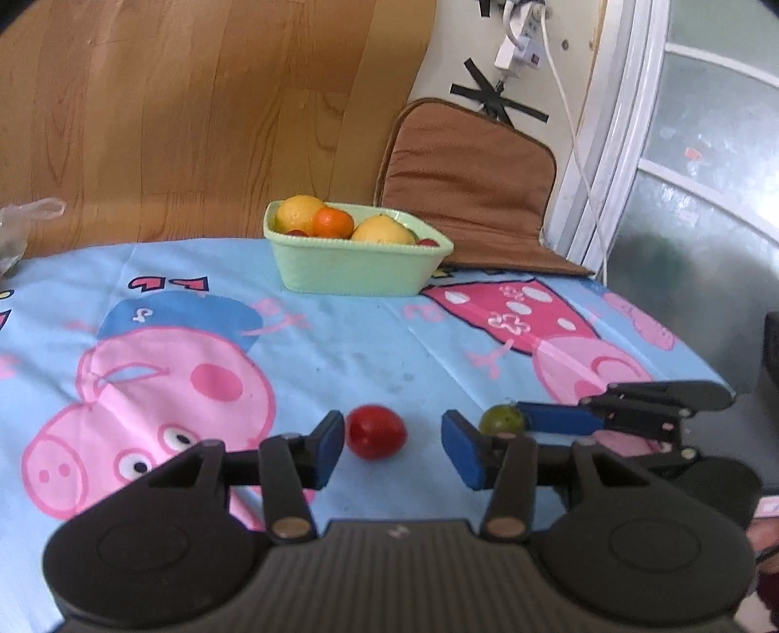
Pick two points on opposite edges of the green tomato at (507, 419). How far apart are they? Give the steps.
True size ≈ 2.6 cm
Edges: (479, 421), (525, 418)
Size in pixels = √((525 − 479)² + (421 − 418)²) = 46 px
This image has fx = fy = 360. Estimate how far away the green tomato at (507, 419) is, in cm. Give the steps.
Distance = focal length × true size / size in pixels = 360 × 2.6 / 46 = 20.3 cm
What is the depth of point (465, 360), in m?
0.27
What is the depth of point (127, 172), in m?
0.33
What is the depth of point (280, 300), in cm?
28.7
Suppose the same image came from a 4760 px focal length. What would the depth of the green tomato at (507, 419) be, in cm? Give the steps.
Distance = focal length × true size / size in pixels = 4760 × 2.6 / 46 = 269.0 cm
